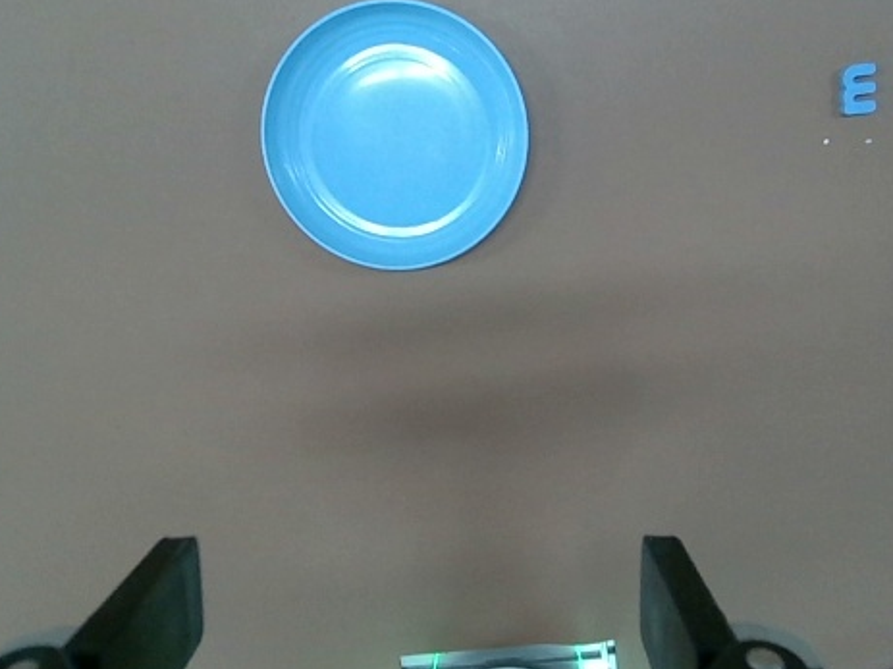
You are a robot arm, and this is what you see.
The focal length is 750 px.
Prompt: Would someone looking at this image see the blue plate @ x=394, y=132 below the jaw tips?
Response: No.

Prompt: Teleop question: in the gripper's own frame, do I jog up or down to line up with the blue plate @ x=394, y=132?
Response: You'd move up.

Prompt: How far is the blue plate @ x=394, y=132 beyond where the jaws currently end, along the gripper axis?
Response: Estimated 16.4 inches.

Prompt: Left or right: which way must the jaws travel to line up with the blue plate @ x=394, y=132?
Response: From what I can see, left.

